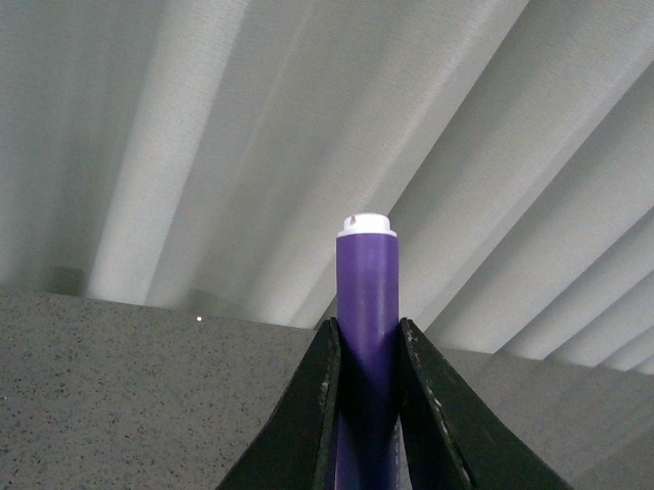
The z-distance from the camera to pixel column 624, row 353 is 841 millimeters.
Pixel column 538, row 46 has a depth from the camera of 347 millimeters.
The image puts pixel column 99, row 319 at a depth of 353 millimeters.
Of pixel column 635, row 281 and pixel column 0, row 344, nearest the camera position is pixel column 0, row 344.
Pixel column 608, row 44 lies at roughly 334 millimeters from the camera.
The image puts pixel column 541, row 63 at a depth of 352 millimeters.
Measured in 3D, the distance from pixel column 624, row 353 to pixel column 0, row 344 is 1028 millimeters.
